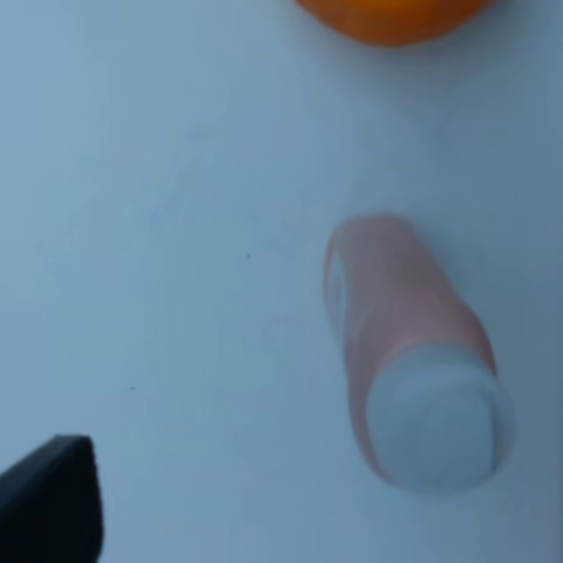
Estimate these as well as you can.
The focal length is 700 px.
Prompt: Euclidean distance, fingertips → the orange?
Response: 5.1 inches.

Prompt: Where's the pink bottle relative to the claw, left or right?
Response: Right.

Prompt: How far should I advance the hand so its fingertips are level with the pink bottle?
Response: 0.7 inches.

